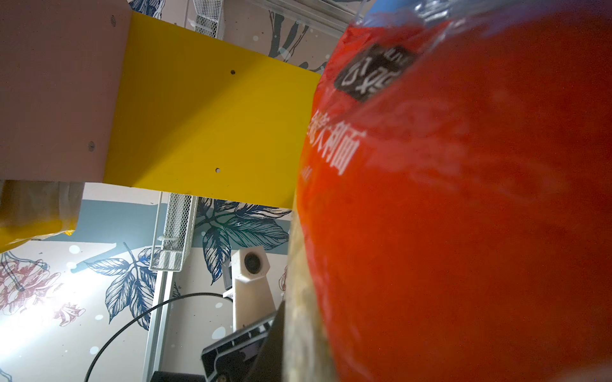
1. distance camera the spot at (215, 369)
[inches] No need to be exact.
6
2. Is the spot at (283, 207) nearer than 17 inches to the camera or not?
Yes.
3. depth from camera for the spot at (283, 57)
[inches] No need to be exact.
20
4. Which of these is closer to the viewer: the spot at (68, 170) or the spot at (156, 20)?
spot at (68, 170)
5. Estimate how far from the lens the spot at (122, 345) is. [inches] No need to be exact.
19
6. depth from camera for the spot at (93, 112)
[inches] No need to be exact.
9
